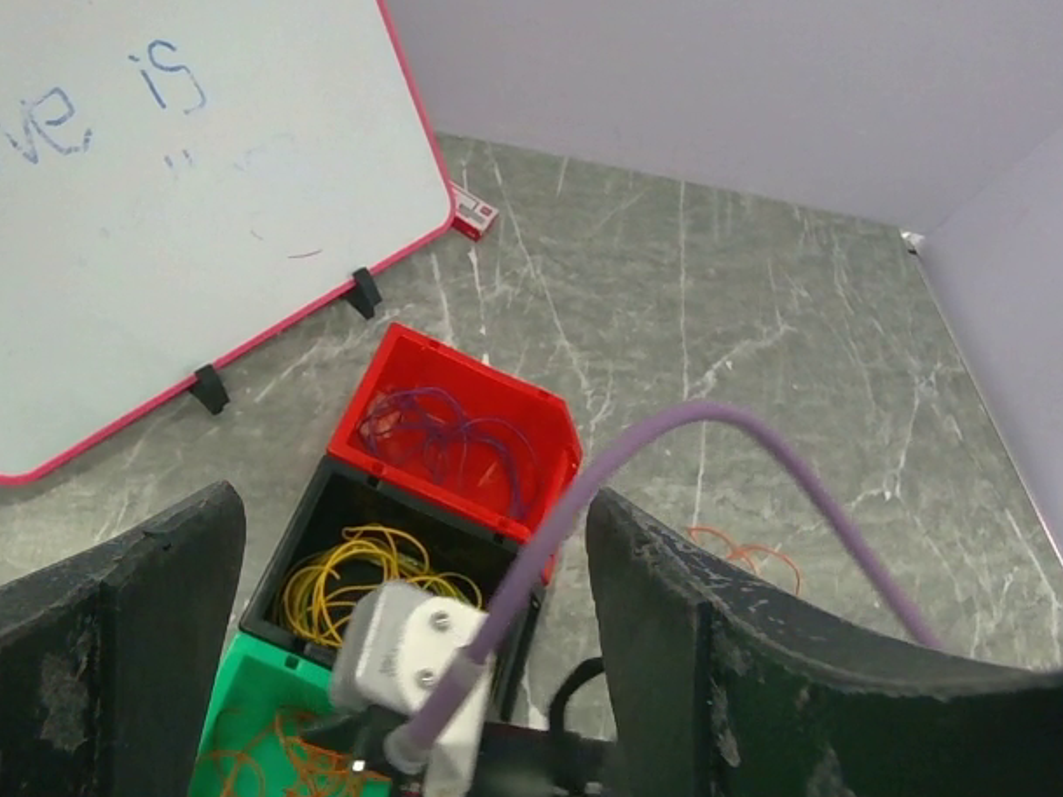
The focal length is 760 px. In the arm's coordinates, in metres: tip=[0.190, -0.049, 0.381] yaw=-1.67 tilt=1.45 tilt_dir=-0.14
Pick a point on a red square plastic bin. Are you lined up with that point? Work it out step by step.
Red square plastic bin: pixel (454, 428)
Going straight down, the gripper lands at: (241, 741)
Offset right in the image ≈ 0.130 m
Offset up in the image ≈ 0.234 m
Image right, in the arm's axes = (cos(yaw), sin(yaw)) = (cos(-1.67), sin(-1.67)) = (-0.099, -0.995)
Image up, in the arm's axes = (-sin(yaw), cos(yaw)) = (0.995, -0.099)
Move = offset right * image right + offset up * image up = 0.130 * (-0.099, -0.995) + 0.234 * (0.995, -0.099) = (0.220, -0.153) m
Target = tip + move = (0.190, -0.049) + (0.220, -0.153) = (0.410, -0.202) m
Length of the move = sqrt(0.220^2 + (-0.153)^2) = 0.268 m
Lined up (within 0.02 m)? 0.268 >= 0.02, so no
